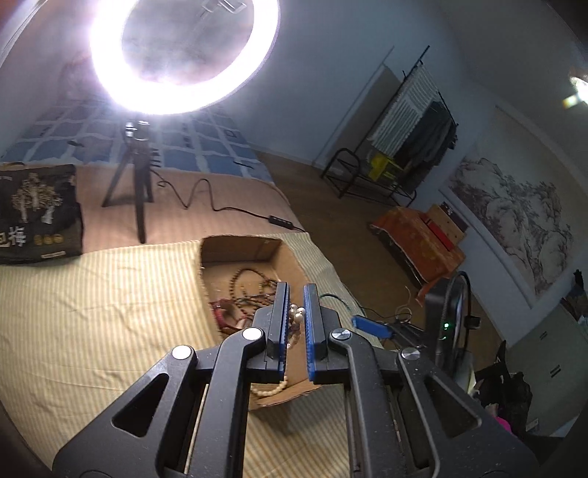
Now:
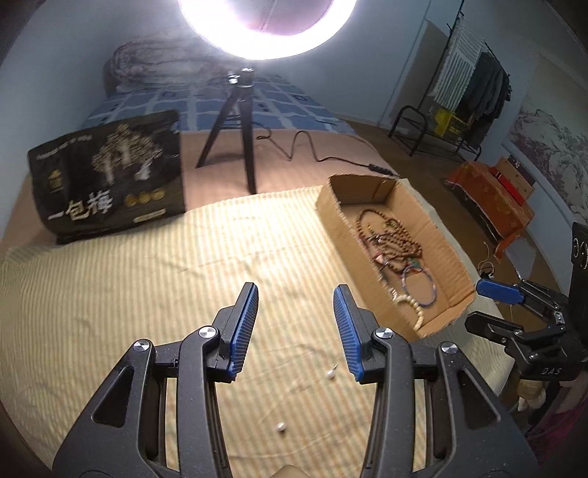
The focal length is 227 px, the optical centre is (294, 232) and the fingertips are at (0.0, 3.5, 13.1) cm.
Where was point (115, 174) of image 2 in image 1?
[27, 214]
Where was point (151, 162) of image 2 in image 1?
[54, 210]
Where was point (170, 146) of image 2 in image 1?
[68, 197]
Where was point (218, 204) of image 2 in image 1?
[108, 251]
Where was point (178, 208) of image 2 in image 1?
[75, 250]
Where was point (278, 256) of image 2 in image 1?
[149, 308]
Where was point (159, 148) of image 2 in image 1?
[60, 198]
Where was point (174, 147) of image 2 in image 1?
[71, 198]
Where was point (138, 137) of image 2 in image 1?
[44, 186]
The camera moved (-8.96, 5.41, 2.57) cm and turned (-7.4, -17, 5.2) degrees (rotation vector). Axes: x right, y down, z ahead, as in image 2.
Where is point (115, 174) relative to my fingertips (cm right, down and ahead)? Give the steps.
Same point in image 1: (27, 214)
Lens distortion: too large to triangulate
Depth by eye ≈ 20.8 cm
Right of the camera ≈ -22.1 cm
Down from the camera ≈ -7.1 cm
Offset = (right, down, depth) − fingertips = (-22.1, -7.1, 20.8) − (0.0, 3.5, 13.1) = (-22.1, -10.6, 7.7) cm
Between the fingers? no
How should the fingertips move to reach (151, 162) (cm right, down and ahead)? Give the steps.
Same point in image 1: (54, 210)
Lens distortion: too large to triangulate
Depth by eye ≈ 23.0 cm
Right of the camera ≈ -17.6 cm
Down from the camera ≈ -8.6 cm
Offset = (right, down, depth) − fingertips = (-17.6, -8.6, 23.0) − (0.0, 3.5, 13.1) = (-17.6, -12.1, 9.9) cm
Between the fingers? no
